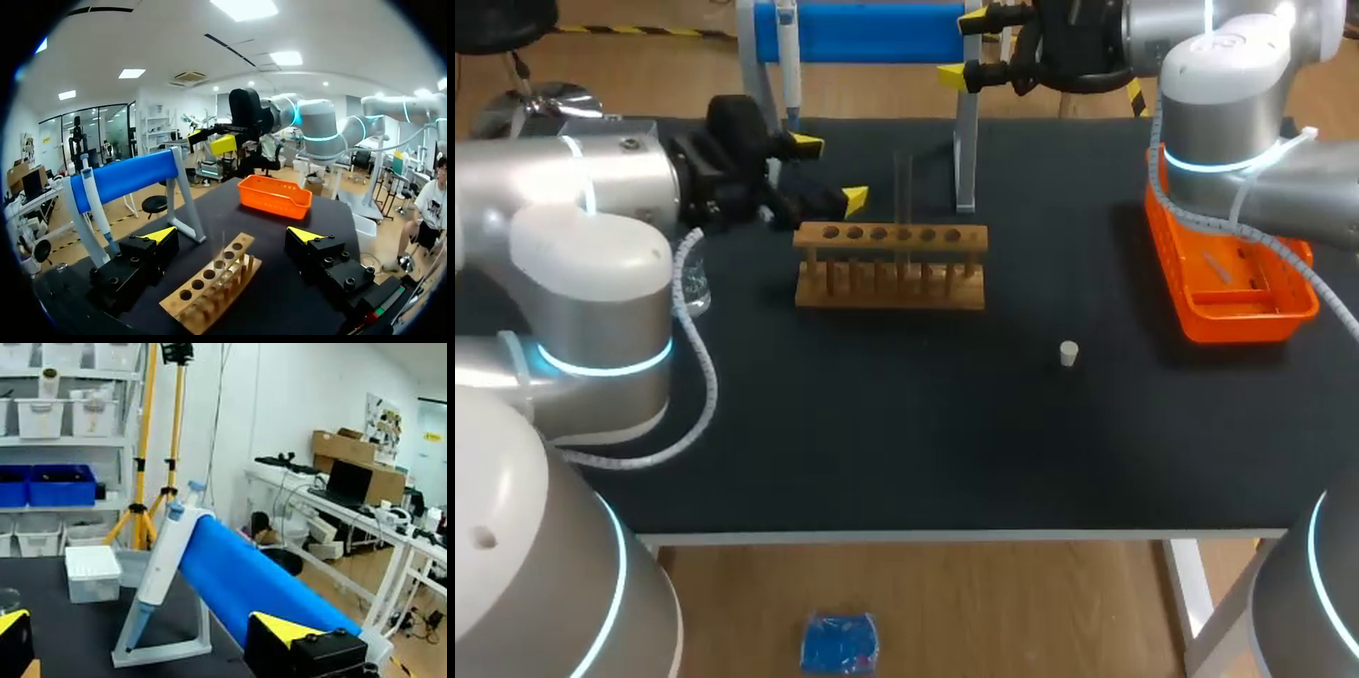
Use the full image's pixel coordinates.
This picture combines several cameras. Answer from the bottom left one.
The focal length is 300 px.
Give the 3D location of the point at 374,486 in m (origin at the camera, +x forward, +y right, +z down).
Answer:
(2.889, 1.603, -0.243)

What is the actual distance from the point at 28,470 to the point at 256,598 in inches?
86.99

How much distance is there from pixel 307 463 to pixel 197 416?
4.968ft

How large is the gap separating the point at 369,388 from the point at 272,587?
446.8cm

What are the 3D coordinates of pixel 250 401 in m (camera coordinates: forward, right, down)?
(2.772, 0.298, -1.026)

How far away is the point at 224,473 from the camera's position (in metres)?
2.859

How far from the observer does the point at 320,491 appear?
6.916ft

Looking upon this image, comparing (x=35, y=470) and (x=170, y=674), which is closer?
(x=170, y=674)

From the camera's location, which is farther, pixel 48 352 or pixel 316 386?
pixel 316 386

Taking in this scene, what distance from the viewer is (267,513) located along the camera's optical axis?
310.9 cm

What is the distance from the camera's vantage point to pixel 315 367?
309.7 cm

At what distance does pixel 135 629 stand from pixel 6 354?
1.845 meters

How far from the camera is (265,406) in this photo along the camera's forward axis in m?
2.879

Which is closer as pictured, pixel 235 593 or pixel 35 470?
pixel 235 593

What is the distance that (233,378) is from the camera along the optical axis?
2606 millimetres

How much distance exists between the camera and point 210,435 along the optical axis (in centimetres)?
263.5

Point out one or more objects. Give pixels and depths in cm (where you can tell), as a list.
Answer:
- white tip box (94,570): 54.1 cm
- beaker (3,600)

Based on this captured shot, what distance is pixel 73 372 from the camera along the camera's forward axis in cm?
147.2
